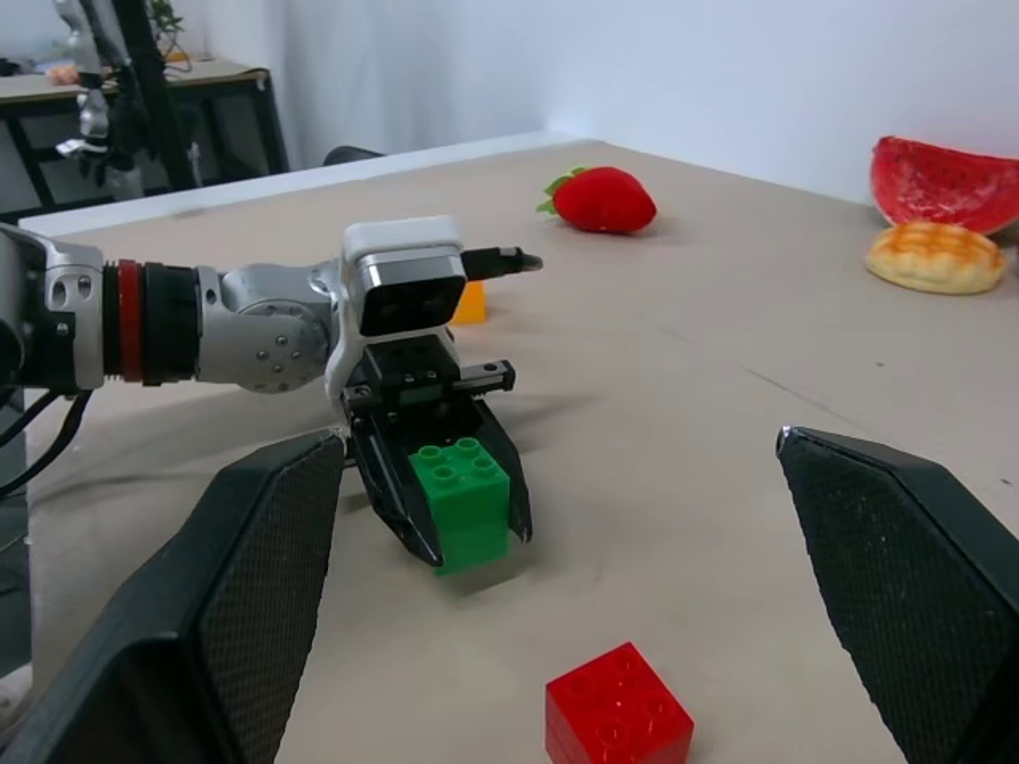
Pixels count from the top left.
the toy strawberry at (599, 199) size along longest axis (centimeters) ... 10
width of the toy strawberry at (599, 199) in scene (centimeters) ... 6
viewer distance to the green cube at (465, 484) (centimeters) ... 23
